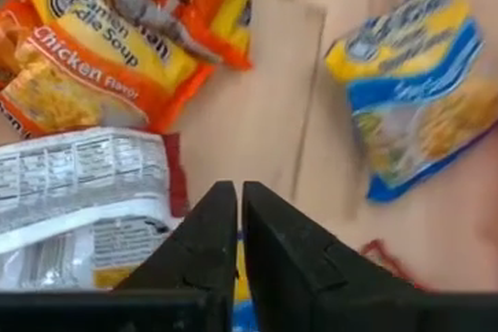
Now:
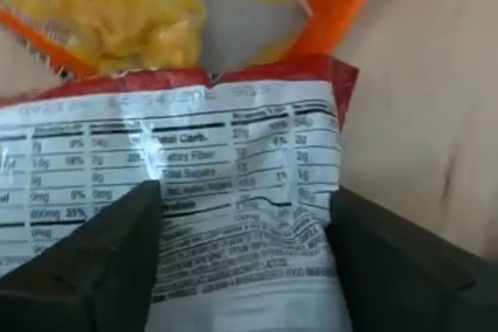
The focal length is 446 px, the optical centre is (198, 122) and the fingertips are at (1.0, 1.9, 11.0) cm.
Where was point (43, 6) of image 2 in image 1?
[28, 101]
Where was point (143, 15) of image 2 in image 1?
[76, 111]
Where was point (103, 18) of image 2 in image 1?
[57, 110]
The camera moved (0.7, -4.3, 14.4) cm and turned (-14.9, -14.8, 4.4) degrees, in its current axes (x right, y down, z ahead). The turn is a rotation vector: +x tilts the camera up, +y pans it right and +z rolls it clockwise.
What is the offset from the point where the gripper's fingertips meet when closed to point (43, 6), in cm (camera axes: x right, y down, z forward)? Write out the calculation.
Same point in image 1: (28, 101)
Lens distortion: small
With the camera's turn undone = (28, 101) rotated by (14.9, 14.8, -4.4) degrees = (141, -6)
Disparity in x = 141 - 43 = 98 px
Pixels from centre = 141 - 198 = -57 px
Depth = (focal length × move right - pixels from centre × move ahead) / disparity = (446 × 0.7 - (-57) × 14.4) / 98 = (312.2 - (-820.8)) / 98 = 1133 / 98 = 11.6 cm
Right of the camera = (x - centre x) × depth / focal length = (43 - 198) × 11.6 / 446 = -4.0 cm
Down from the camera = (y - centre y) × depth / focal length = (6 - 122) × 11.6 / 446 = -3.0 cm
Offset = (right, down, depth) - fingertips = (-4.0, -3.0, 11.6) - (1.0, 1.9, 11.0) = (-5.0, -4.9, 0.6) cm
Between the fingers? no
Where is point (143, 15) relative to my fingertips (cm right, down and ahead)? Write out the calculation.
Same point in image 1: (76, 111)
Lens distortion: small
With the camera's turn undone = (76, 111) rotated by (14.9, 14.8, -4.4) degrees = (187, -1)
Disparity in x = 187 - 143 = 44 px
Pixels from centre = 187 - 198 = -11 px
Depth = (focal length × move right - pixels from centre × move ahead) / disparity = (446 × 0.7 - (-11) × 14.4) / 44 = (312.2 - (-158.4)) / 44 = 470.6 / 44 = 10.7 cm
Right of the camera = (x - centre x) × depth / focal length = (143 - 198) × 10.7 / 446 = -1.3 cm
Down from the camera = (y - centre y) × depth / focal length = (15 - 122) × 10.7 / 446 = -2.6 cm
Offset = (right, down, depth) - fingertips = (-1.3, -2.6, 10.7) - (1.0, 1.9, 11.0) = (-2.3, -4.5, -0.3) cm
Between the fingers? no
